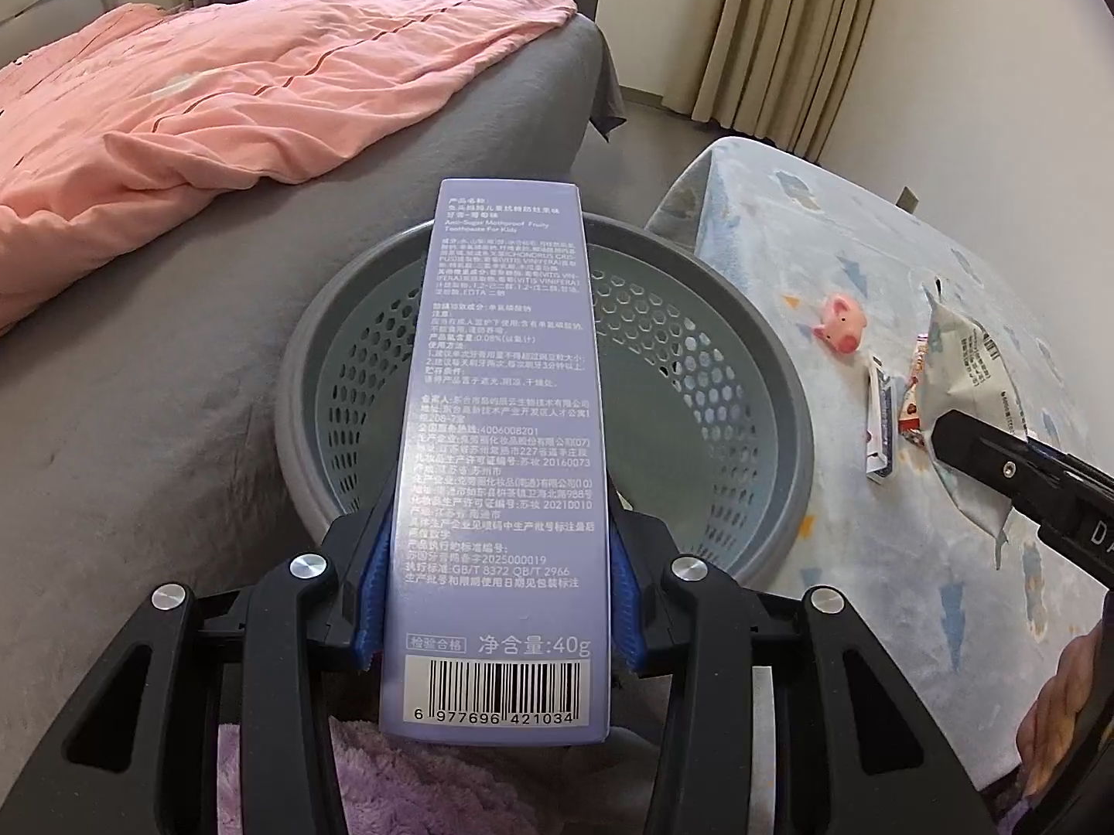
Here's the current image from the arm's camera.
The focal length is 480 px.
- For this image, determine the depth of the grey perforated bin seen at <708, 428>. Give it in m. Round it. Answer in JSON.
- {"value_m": 0.29}
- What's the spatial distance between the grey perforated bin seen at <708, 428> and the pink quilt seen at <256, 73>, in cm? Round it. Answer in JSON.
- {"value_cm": 48}
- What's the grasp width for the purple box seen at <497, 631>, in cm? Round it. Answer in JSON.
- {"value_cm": 4}
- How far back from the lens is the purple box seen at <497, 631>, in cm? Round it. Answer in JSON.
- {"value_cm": 8}
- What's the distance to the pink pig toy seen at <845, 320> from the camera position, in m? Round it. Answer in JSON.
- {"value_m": 0.25}
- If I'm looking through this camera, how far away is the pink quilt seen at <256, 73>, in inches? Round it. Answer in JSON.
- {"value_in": 13}
